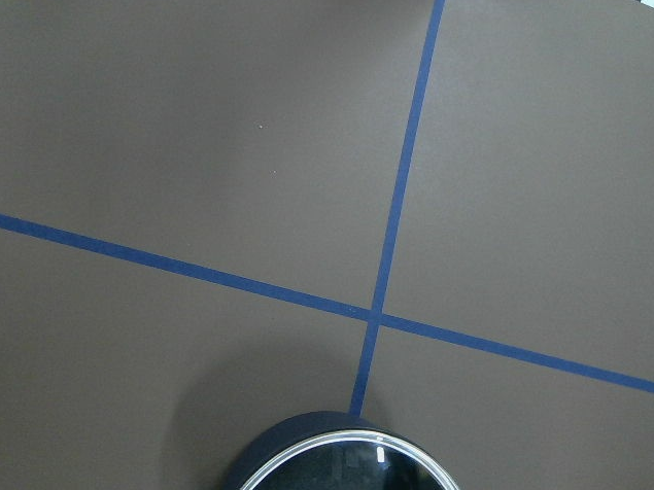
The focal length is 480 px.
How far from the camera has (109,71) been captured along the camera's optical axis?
385 mm

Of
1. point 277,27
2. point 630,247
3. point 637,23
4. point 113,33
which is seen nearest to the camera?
point 113,33

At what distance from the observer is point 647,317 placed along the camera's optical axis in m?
0.46

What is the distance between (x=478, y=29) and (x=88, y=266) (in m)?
0.41

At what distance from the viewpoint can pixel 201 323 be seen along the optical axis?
37.4 centimetres

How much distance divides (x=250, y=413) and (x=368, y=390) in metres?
0.10

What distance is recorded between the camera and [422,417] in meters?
0.40

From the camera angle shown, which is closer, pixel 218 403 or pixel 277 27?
pixel 218 403

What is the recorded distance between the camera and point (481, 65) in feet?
1.51

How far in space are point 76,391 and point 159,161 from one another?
0.18m

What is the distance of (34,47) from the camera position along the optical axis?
0.38 m

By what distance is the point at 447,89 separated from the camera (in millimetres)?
448

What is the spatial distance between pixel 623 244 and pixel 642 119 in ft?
0.45

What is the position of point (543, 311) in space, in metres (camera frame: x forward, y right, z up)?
(0.438, 0.198, -0.061)

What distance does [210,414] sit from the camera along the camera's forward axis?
0.37 m

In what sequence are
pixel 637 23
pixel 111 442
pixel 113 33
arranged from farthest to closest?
pixel 637 23, pixel 113 33, pixel 111 442

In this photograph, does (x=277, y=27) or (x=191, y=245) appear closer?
(x=191, y=245)

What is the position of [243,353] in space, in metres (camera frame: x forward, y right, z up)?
(0.378, -0.066, -0.086)

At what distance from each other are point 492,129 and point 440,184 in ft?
0.26

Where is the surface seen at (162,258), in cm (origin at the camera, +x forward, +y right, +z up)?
(37.5, -12.9, -1.1)

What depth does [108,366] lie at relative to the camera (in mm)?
356

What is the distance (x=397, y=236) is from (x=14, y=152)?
310 mm
